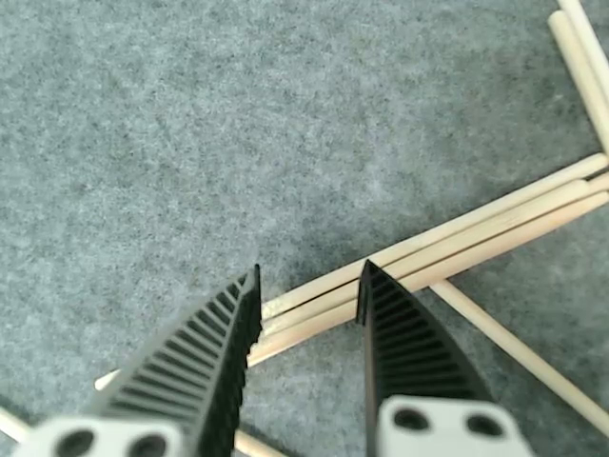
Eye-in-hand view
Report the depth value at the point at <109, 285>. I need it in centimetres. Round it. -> 16 cm
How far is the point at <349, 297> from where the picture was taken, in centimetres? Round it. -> 15 cm
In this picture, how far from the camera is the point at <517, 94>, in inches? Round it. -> 6 in
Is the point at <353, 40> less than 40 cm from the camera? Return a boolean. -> true
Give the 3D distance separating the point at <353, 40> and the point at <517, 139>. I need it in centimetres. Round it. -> 7 cm
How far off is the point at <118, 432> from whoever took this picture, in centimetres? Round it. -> 7 cm
